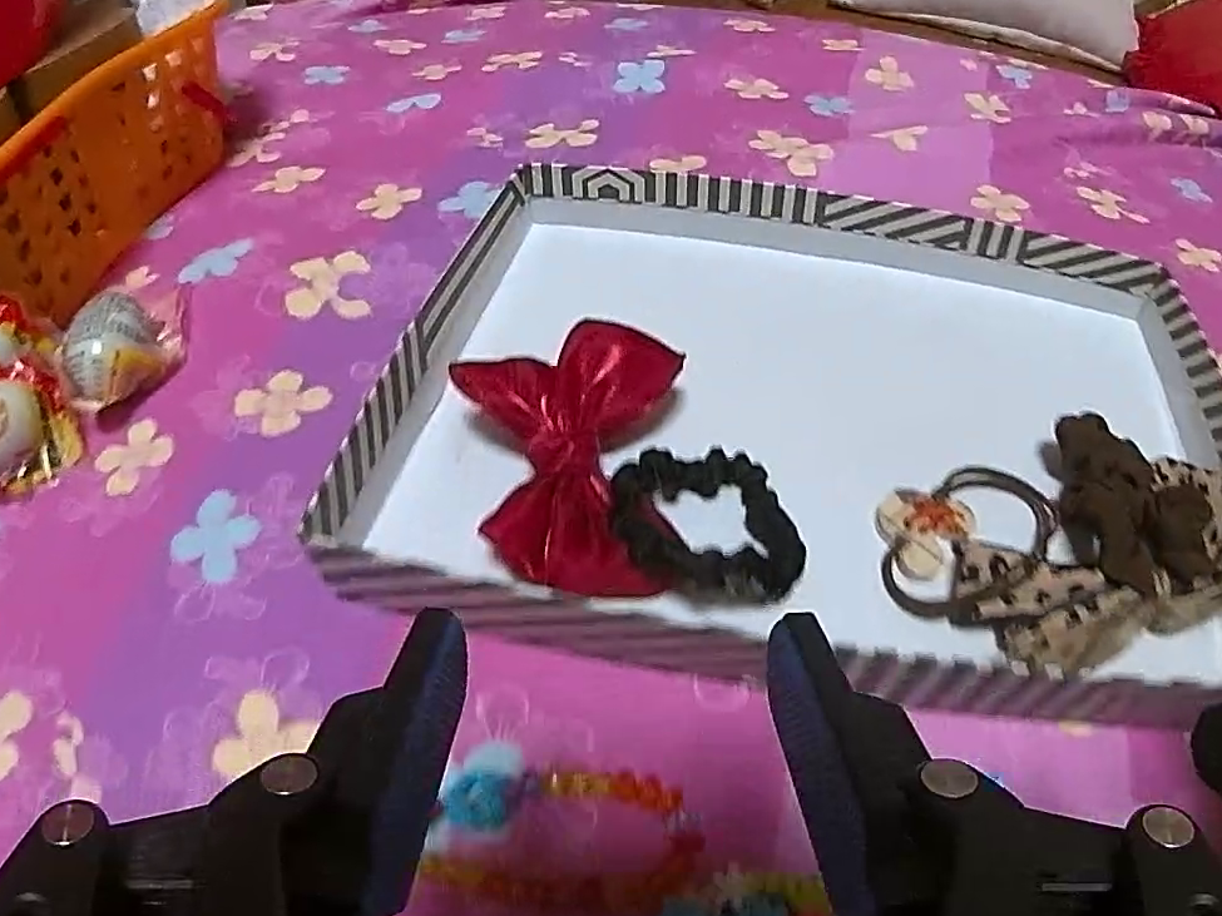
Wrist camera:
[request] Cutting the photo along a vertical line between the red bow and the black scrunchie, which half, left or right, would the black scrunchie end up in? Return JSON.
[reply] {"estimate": "right"}
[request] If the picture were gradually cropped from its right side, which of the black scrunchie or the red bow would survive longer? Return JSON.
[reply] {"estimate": "the red bow"}
